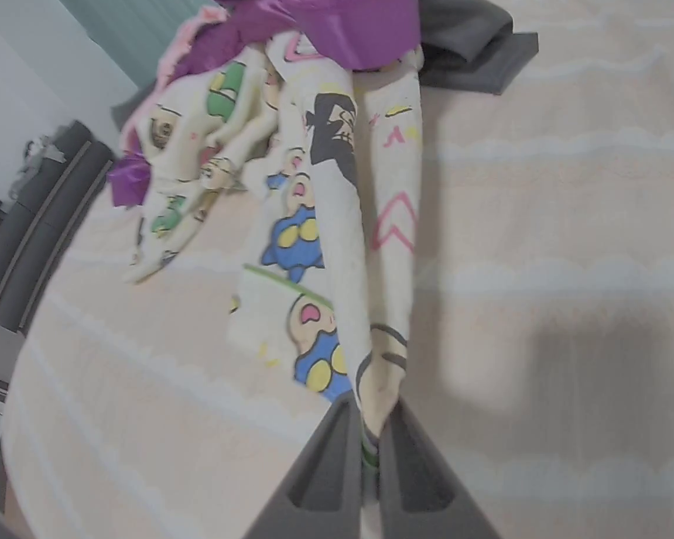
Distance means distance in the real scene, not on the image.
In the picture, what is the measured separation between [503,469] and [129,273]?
302 mm

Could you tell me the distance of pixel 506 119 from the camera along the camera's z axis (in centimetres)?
14.4

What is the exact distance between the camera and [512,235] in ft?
0.383

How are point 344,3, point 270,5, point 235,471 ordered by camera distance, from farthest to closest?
1. point 270,5
2. point 235,471
3. point 344,3

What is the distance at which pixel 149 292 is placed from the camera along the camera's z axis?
0.226m

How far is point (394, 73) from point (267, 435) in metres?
0.179

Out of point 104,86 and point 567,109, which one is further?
point 104,86

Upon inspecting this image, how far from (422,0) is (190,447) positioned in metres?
0.277

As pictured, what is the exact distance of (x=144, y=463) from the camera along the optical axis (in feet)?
0.491

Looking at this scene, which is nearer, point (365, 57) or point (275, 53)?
point (365, 57)

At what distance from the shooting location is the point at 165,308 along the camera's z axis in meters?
0.205

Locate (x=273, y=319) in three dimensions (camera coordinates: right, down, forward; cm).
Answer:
(-3.0, 2.3, 14.0)

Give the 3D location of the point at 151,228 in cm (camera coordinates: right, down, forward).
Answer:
(-16.5, -3.3, 24.6)

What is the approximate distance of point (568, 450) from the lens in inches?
2.98

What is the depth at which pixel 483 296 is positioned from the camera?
11.3 centimetres

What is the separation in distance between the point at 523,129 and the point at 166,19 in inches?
77.27

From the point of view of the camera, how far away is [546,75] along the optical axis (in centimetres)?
14.4

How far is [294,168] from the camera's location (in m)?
0.164

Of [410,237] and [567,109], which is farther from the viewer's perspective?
[567,109]

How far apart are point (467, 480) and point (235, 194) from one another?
0.747ft

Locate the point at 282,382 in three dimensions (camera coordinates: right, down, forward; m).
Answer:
(-0.025, 0.052, 0.136)

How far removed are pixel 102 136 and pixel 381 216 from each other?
2.184 m

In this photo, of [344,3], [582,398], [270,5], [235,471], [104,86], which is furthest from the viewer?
[104,86]
